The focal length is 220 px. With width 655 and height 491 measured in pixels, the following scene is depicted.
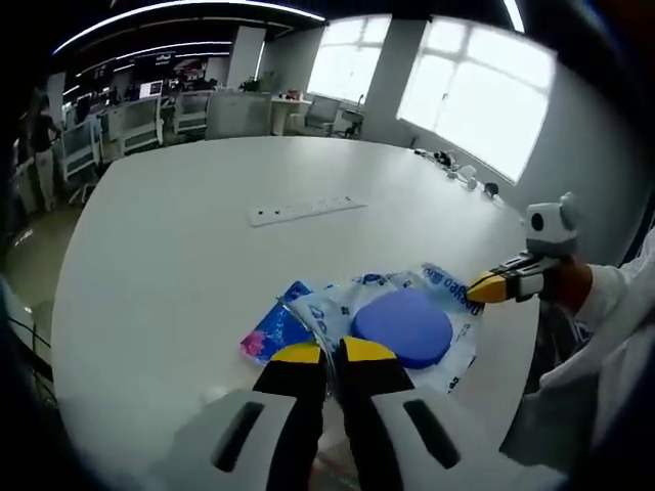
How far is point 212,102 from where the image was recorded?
1034 mm

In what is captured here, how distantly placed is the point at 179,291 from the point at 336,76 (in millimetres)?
4168

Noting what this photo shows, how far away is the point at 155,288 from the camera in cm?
22.3

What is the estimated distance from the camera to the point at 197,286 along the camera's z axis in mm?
253

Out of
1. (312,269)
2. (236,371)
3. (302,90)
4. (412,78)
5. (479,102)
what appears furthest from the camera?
(302,90)

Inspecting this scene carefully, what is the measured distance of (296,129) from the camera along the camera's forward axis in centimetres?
268.8

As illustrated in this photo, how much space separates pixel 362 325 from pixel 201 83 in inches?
231.76

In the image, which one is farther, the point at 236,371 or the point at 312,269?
the point at 312,269

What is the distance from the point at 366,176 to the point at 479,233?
453mm

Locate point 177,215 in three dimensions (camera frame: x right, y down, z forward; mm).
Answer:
(-312, -56, 345)

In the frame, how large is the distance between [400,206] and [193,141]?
2.62 meters

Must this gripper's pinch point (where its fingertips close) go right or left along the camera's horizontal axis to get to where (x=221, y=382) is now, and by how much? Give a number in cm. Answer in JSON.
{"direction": "left", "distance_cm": 11.9}

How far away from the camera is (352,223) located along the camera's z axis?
1.524 feet

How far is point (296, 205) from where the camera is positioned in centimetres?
46.5

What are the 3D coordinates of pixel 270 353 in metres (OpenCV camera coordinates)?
(-0.070, 0.122, 0.210)

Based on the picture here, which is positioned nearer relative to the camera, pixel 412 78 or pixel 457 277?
pixel 457 277

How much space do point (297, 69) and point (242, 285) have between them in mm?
5314

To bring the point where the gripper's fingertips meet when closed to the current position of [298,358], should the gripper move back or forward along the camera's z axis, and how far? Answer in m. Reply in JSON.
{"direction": "back", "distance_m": 0.034}

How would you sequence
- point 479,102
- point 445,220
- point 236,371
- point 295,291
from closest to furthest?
point 236,371 → point 295,291 → point 445,220 → point 479,102

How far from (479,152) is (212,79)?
5627 mm

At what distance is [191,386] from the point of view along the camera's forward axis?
0.513 ft

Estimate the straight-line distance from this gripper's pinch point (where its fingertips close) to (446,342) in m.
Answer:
0.10

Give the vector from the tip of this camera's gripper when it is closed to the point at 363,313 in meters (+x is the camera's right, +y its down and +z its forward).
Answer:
(0.024, 0.001, 0.028)

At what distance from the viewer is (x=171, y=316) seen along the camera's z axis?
0.21 metres

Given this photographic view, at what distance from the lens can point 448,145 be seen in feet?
6.72

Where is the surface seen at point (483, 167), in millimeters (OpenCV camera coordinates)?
(1600, -816, 1803)

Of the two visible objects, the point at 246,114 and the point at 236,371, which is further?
the point at 246,114
